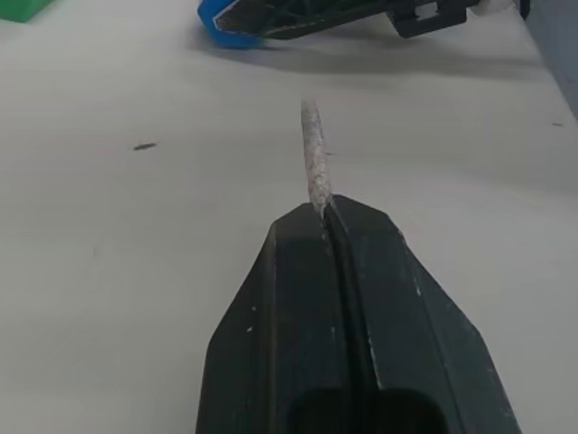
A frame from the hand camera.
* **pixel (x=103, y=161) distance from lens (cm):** 18.6
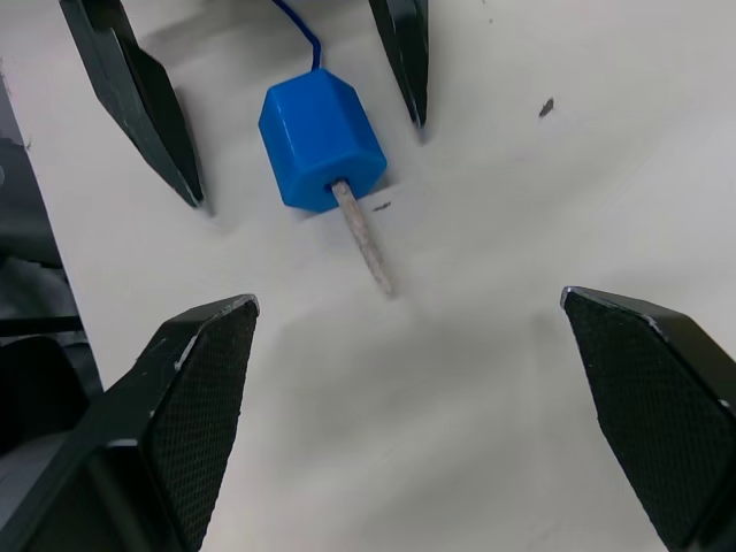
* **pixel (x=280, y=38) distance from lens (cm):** 16.3
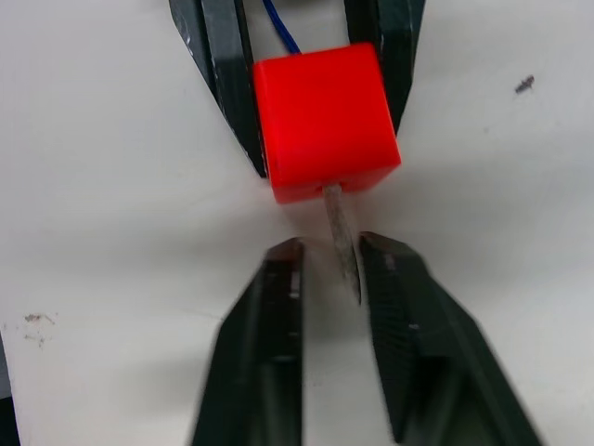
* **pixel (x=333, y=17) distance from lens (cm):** 10.9
